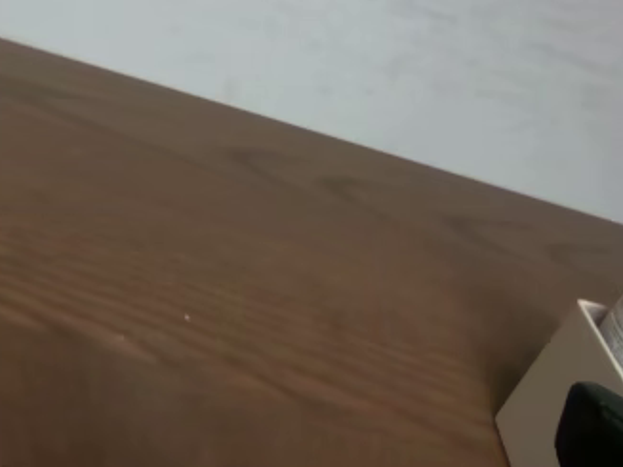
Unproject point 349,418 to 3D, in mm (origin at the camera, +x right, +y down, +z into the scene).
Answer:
(19, 98, 337)

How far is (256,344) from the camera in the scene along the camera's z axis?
358mm

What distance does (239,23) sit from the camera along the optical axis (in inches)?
22.67

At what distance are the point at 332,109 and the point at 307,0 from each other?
11.0 cm

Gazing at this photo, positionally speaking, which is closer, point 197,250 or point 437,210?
point 197,250

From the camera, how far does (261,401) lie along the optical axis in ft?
1.068

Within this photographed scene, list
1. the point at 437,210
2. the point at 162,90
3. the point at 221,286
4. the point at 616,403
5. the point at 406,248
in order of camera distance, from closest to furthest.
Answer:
the point at 616,403 → the point at 221,286 → the point at 406,248 → the point at 437,210 → the point at 162,90

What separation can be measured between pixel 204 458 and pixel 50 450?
0.069 m

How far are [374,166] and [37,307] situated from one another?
364 millimetres

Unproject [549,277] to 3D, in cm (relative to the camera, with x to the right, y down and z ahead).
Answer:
(19.1, 3.5, 52.6)

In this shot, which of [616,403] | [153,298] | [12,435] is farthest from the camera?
[153,298]

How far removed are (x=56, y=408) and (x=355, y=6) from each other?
43.3cm

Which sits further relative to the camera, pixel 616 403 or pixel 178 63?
pixel 178 63

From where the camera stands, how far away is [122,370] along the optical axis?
31.2 centimetres

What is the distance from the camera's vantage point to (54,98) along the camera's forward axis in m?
0.528

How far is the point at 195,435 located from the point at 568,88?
0.479 meters

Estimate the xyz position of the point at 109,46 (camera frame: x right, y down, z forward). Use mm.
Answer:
(-203, -187, 594)

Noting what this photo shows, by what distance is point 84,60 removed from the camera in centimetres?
60.3

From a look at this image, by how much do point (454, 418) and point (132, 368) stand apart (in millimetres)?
180

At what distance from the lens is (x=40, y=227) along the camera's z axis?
1.249 ft

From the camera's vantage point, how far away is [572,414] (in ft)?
0.317

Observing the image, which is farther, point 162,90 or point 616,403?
point 162,90

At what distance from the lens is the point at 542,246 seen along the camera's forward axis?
56.7 cm
